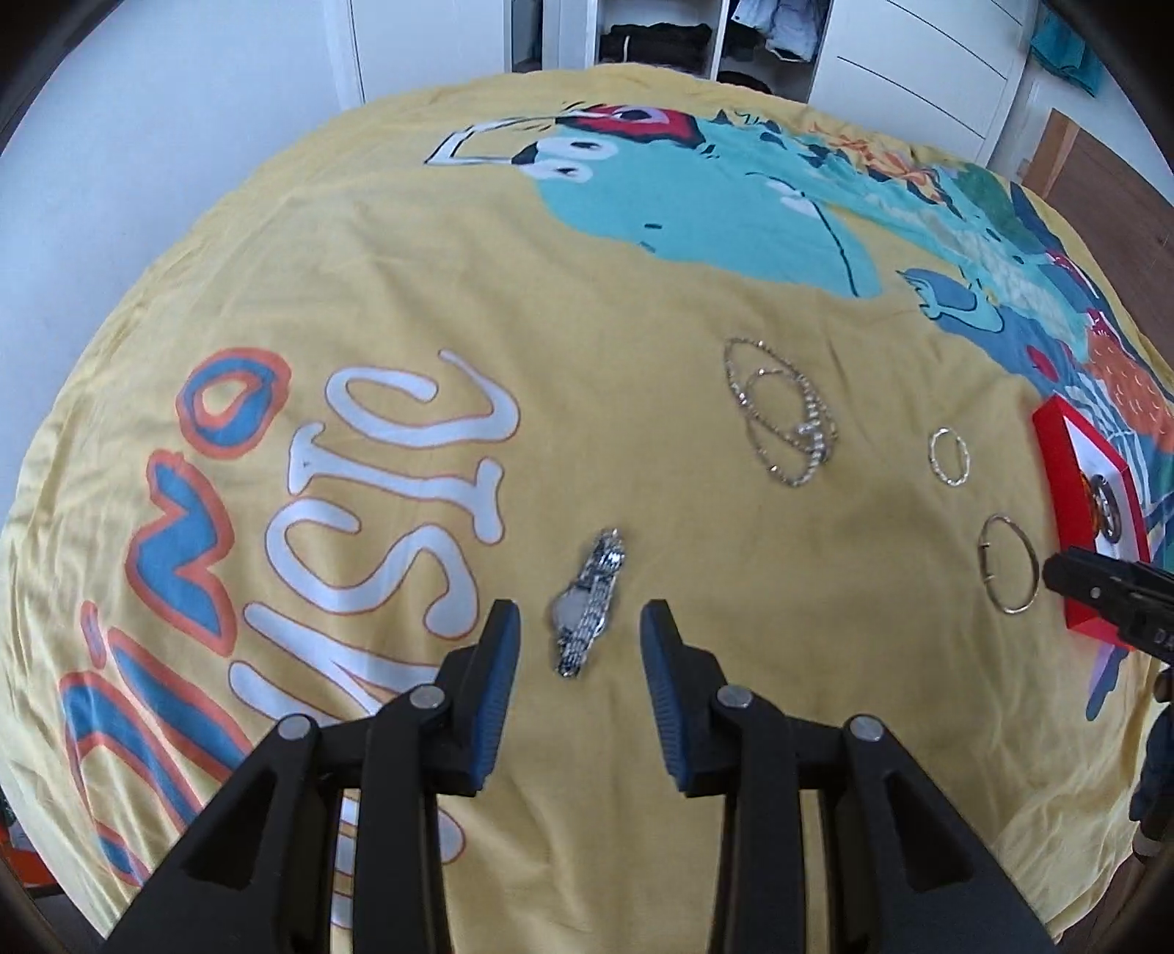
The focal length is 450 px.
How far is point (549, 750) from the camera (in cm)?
15.0
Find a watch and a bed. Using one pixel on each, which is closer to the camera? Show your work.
Watch: at (590, 602), depth ≈ 18.3 cm
Bed: at (366, 292), depth ≈ 24.8 cm
Depths: 18.3 < 24.8
Closer: watch
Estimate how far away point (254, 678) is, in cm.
14.2
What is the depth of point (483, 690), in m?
0.080
